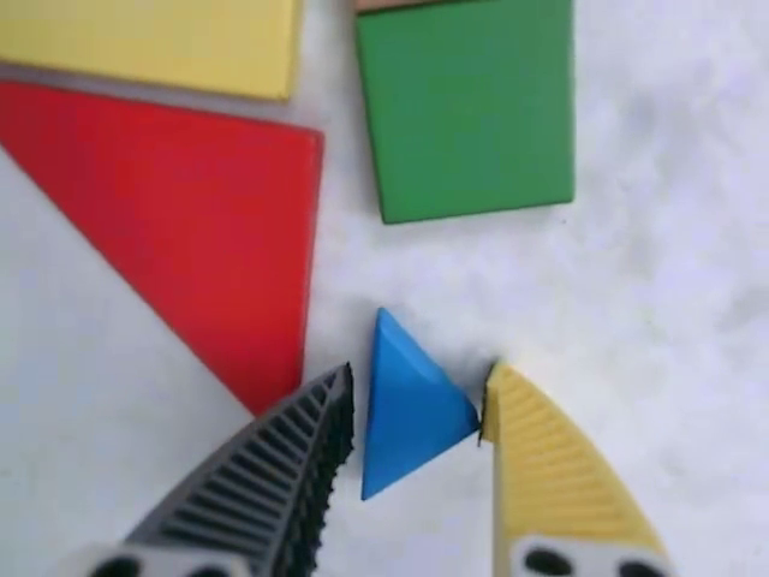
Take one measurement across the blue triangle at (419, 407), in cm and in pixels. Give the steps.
Actual size: about 2.3 cm
Edges: (368, 404), (476, 412)
Size in the image = sqrt((476 - 368)^2 + (412 - 404)^2) = 108 px
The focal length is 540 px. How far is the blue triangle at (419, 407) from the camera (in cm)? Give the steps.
Distance from the camera = focal length * actual size / size in the image = 540 * 2.3 / 108 = 11.5 cm
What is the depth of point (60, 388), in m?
0.132
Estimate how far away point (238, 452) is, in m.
0.093
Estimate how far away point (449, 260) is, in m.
0.114
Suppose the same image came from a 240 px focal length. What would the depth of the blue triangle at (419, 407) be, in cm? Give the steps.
Distance from the camera = focal length * actual size / size in the image = 240 * 2.3 / 108 = 5.1 cm
